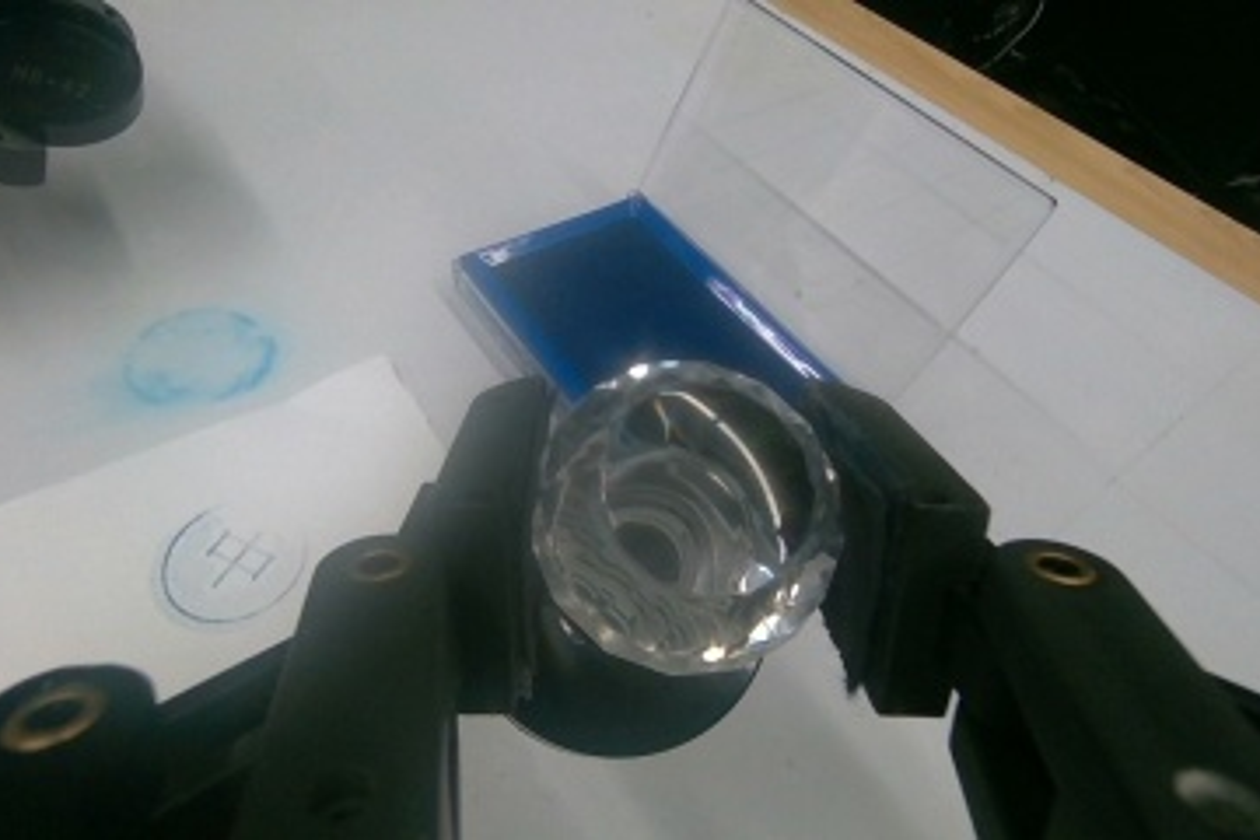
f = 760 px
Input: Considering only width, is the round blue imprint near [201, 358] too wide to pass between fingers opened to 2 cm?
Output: yes
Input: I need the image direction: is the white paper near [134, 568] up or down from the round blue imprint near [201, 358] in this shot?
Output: down
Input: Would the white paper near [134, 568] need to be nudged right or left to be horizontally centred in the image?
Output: right
